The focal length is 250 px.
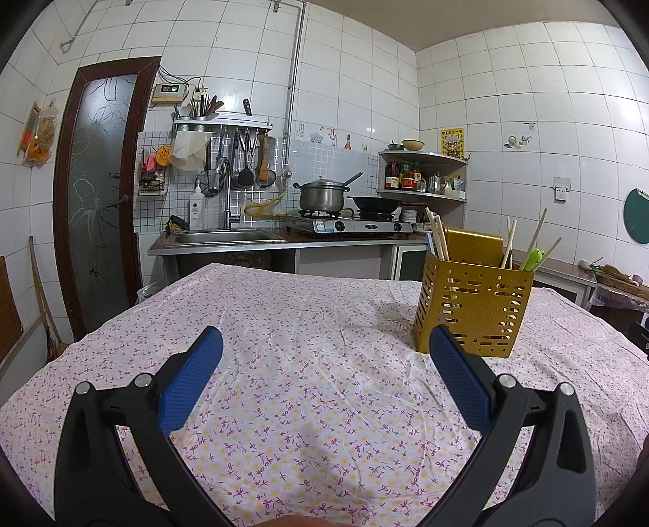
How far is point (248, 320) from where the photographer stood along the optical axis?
353 mm

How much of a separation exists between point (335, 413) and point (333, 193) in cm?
119.5

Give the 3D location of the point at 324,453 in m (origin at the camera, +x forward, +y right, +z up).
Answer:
(0.149, 0.000, -0.149)

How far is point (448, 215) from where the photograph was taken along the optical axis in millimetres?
1944

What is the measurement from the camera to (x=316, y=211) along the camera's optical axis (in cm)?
129.9

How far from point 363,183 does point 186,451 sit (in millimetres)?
1941

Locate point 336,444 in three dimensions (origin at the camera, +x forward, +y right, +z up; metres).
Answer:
(0.159, 0.009, -0.147)

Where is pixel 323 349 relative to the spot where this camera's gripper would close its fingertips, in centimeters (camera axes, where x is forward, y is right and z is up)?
(16.9, -0.1, -7.8)

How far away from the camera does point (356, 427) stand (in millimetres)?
179

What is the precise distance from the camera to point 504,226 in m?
1.50

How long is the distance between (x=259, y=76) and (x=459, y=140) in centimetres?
164.1

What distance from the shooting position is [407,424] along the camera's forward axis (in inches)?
7.09

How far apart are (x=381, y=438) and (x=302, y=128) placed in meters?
1.71

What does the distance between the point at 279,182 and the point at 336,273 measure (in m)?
0.70

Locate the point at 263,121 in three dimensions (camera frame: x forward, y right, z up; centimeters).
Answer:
(134.9, -37.7, 84.7)

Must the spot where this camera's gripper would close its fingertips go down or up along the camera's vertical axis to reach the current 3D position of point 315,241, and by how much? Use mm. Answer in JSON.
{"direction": "up", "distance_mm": 116}

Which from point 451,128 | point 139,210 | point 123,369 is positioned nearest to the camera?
point 123,369

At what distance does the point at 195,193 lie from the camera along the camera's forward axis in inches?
48.24

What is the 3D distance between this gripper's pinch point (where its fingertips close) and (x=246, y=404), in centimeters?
13.8

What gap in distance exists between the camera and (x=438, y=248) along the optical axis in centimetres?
26.9

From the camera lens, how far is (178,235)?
1.06 m

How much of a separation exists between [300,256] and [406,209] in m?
1.26

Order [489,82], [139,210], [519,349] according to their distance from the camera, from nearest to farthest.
[519,349] → [139,210] → [489,82]

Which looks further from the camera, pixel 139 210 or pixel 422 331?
pixel 139 210

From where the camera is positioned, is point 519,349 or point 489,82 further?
point 489,82

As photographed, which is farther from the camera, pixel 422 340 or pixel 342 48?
pixel 342 48

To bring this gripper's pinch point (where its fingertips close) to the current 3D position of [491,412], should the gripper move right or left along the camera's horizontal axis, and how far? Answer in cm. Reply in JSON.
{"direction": "right", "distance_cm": 5.2}
